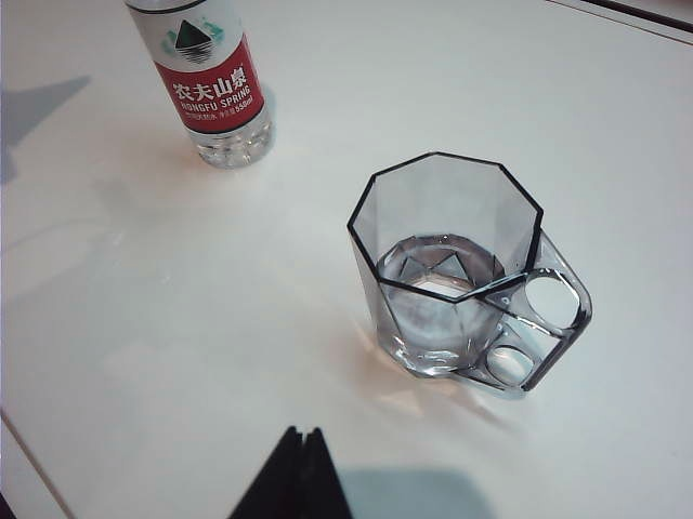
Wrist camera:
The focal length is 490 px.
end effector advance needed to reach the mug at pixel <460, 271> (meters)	0.174
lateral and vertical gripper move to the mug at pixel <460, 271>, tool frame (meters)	0.067 to the right, then 0.071 down
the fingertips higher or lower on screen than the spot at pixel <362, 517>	higher
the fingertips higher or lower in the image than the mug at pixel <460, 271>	lower
